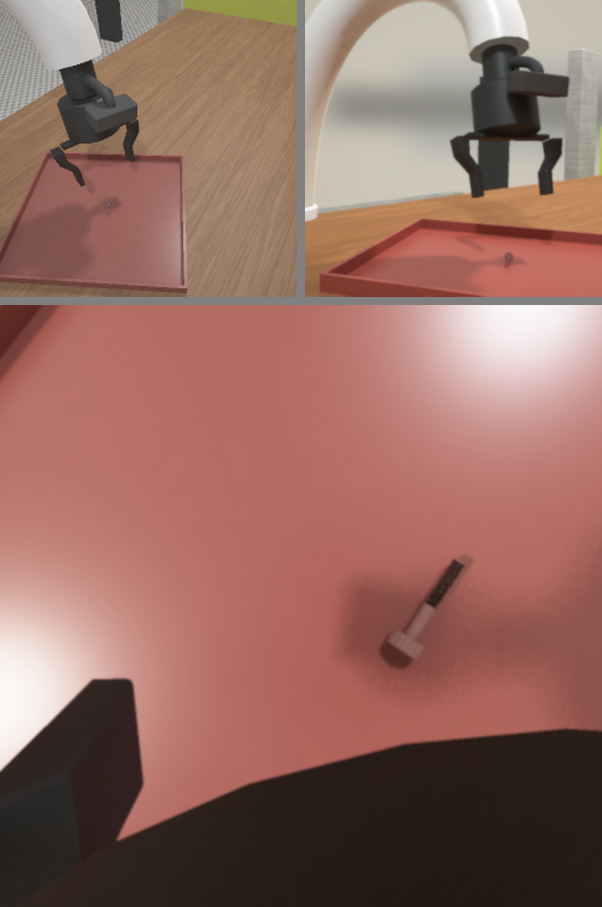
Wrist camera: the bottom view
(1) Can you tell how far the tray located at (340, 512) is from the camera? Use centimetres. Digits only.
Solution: 18.8
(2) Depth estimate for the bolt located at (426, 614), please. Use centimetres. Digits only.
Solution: 18.2
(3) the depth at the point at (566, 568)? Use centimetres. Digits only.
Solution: 18.6
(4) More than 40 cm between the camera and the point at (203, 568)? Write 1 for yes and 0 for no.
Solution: 0
